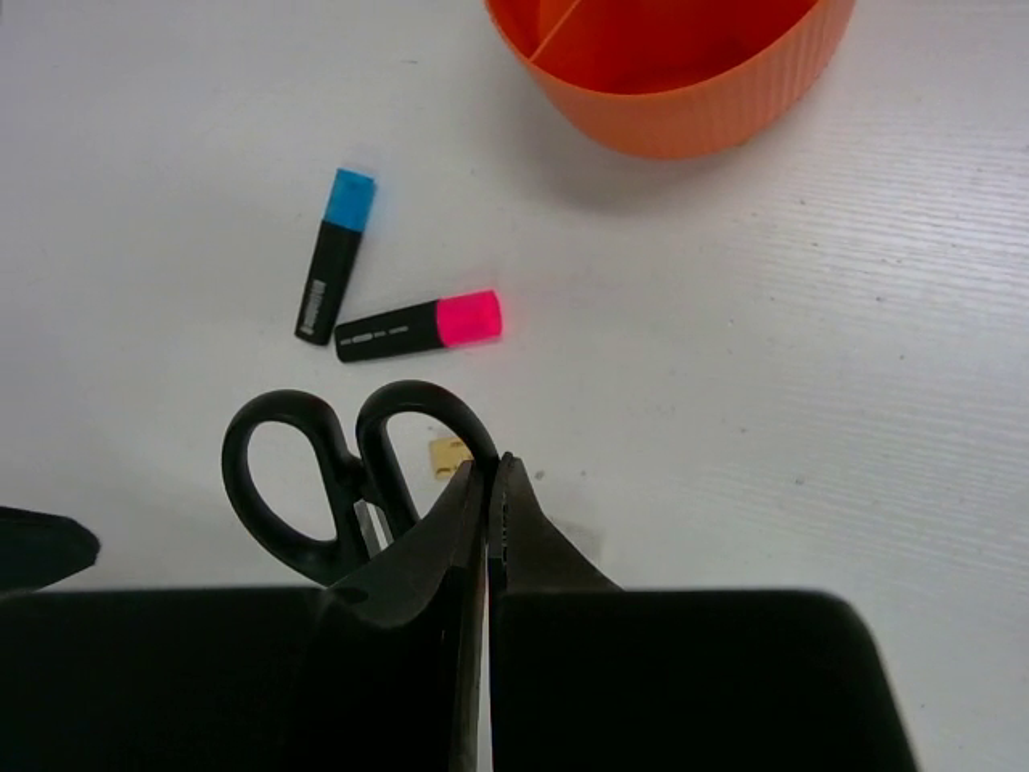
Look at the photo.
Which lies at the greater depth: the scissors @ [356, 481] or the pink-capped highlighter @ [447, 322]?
The pink-capped highlighter
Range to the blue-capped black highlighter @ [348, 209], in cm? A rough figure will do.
37 centimetres
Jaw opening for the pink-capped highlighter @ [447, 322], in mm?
26 millimetres
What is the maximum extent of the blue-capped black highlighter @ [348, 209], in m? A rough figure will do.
0.10 metres
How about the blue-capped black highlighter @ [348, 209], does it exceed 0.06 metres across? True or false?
False
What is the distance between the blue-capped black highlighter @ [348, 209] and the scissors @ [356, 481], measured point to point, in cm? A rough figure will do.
26 centimetres
